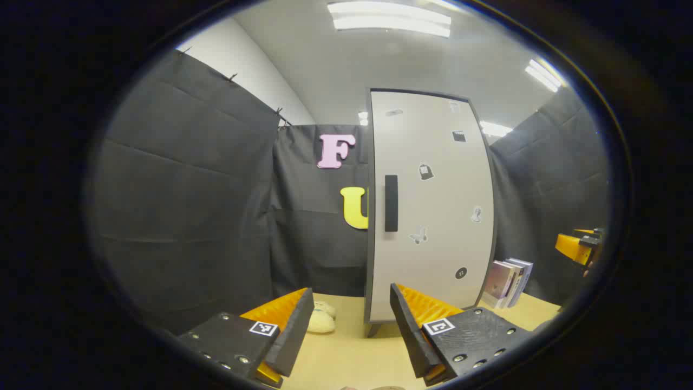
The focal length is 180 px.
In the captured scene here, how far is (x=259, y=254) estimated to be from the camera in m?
0.965

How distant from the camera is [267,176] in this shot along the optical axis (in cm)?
117.2

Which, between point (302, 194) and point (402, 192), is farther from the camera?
point (302, 194)

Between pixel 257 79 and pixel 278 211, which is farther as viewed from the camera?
pixel 257 79

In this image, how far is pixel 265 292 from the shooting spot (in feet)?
2.999

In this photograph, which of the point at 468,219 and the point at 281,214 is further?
the point at 281,214

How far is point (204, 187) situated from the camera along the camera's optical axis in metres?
0.664

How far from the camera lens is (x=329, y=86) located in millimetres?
2237

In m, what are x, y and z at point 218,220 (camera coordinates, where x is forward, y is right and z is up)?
(0.732, -0.675, -0.140)

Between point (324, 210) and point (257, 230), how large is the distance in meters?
0.482

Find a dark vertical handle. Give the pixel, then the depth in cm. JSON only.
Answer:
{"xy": [391, 203], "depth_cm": 38.8}

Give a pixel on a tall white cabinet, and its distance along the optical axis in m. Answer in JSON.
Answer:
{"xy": [430, 206], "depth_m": 0.397}

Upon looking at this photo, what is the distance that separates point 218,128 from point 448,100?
1125 mm

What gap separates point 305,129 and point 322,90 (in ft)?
5.440

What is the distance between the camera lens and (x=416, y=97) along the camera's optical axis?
455 millimetres

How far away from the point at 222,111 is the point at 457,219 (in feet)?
4.170

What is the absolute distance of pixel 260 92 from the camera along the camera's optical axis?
1480 mm

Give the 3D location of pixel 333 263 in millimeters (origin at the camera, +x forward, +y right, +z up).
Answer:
(1070, -84, -501)

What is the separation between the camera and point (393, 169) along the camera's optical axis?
1.395 feet

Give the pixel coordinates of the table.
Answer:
(346, 357)
